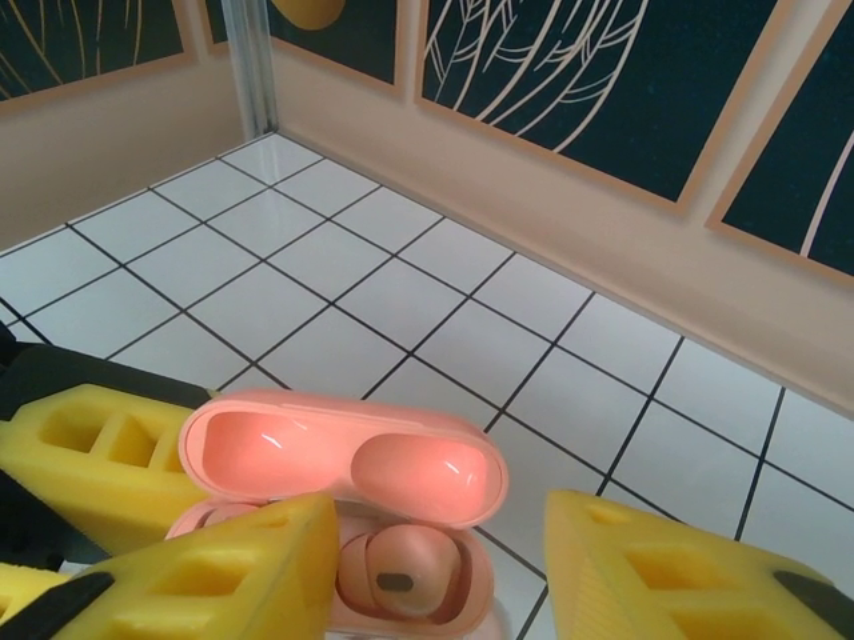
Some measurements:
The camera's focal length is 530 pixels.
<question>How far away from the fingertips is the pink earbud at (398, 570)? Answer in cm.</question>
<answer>1</answer>
